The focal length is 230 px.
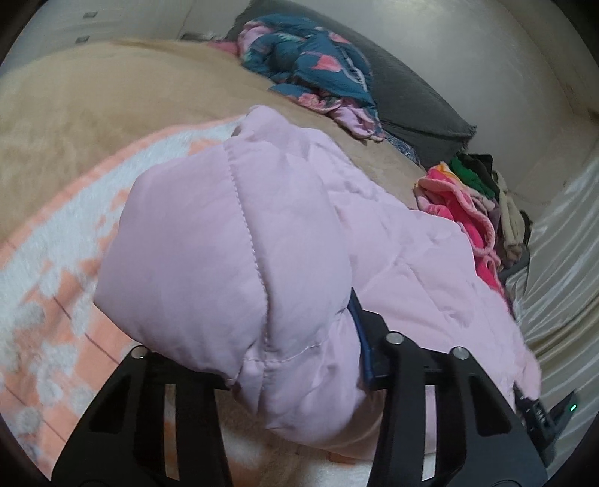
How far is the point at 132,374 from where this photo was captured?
0.051 m

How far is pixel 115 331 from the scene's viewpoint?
85mm

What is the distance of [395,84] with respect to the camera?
1.365 m

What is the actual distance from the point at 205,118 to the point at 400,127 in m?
1.637

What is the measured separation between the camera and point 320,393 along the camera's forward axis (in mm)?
66

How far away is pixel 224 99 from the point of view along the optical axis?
0.451 meters

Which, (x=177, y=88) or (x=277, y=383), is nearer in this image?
(x=277, y=383)

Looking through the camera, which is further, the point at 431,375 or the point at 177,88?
the point at 177,88

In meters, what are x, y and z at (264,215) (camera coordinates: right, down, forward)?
(-0.010, -0.007, 0.068)

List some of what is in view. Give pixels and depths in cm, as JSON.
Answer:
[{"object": "puffy pink quilted jacket", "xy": [232, 240], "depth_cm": 6.3}]

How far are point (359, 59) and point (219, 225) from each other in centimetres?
135.6

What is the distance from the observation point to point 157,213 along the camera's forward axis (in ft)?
0.199

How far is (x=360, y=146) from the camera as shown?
786 mm

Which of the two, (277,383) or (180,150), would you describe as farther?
(180,150)

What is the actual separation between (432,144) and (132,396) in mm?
2024

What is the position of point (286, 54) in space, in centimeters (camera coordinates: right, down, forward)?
(-6.0, -85.8, 82.0)

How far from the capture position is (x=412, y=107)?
4.666ft

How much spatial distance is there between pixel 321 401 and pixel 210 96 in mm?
570
